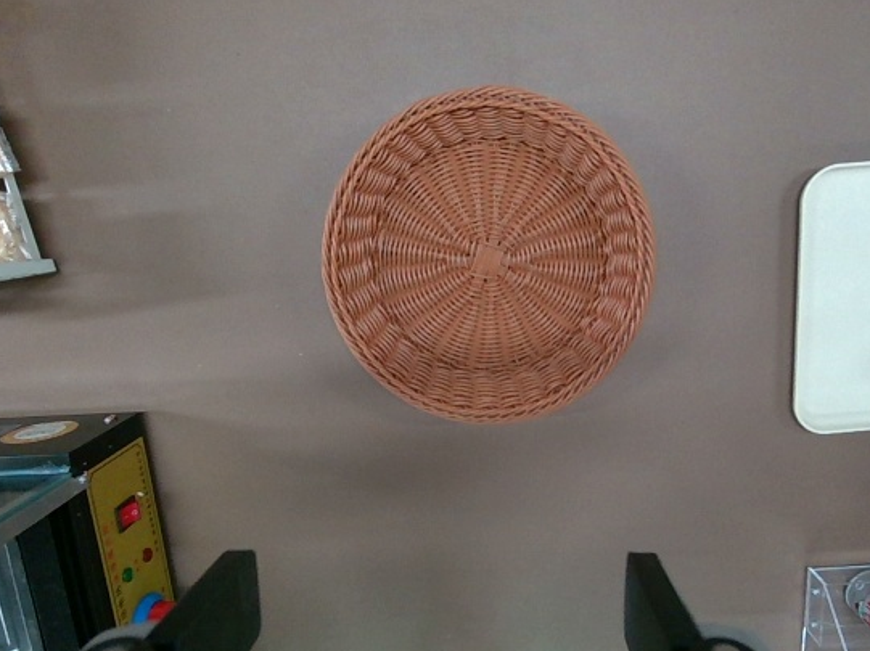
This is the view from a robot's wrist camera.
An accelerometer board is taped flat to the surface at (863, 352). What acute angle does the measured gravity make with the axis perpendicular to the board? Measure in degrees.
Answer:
approximately 0°
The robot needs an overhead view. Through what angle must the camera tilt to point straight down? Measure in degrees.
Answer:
approximately 12°
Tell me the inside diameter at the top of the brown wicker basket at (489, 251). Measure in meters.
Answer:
approximately 0.27 metres
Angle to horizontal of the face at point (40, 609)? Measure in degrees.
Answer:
approximately 3°
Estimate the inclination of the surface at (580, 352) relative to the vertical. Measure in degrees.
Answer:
approximately 41°
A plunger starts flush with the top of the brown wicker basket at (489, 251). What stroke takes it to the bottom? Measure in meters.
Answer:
approximately 0.05 metres
